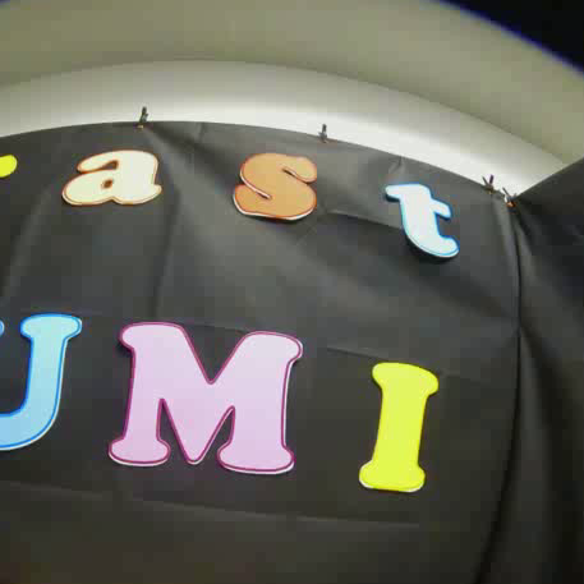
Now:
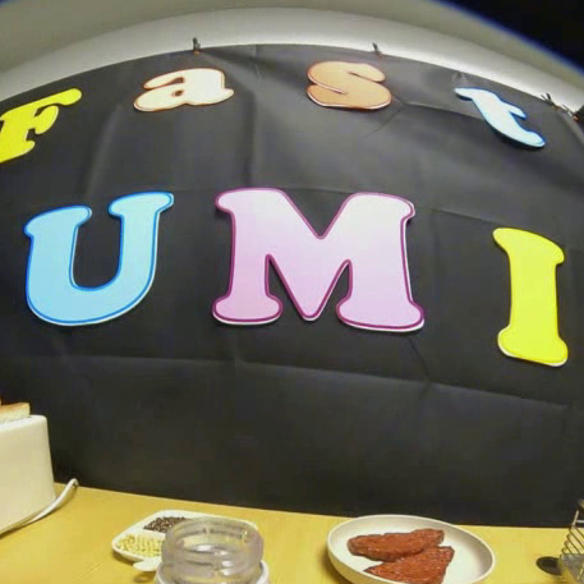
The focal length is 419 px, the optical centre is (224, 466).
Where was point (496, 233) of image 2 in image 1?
[376, 368]
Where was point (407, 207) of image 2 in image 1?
[295, 347]
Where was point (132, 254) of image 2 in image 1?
[39, 383]
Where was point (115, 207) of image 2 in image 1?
[26, 326]
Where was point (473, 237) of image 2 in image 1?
[353, 373]
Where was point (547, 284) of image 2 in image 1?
[415, 416]
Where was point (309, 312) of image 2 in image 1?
[193, 456]
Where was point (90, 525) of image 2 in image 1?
out of view
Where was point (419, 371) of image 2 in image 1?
[285, 506]
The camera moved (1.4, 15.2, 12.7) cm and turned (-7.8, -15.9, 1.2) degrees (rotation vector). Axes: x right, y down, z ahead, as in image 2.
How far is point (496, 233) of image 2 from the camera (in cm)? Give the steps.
Same point in image 1: (376, 368)
Lens distortion: too large to triangulate
Depth by eye ≈ 52.3 cm
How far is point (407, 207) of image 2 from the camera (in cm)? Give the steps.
Same point in image 1: (295, 347)
Lens distortion: too large to triangulate
Depth by eye ≈ 54.7 cm
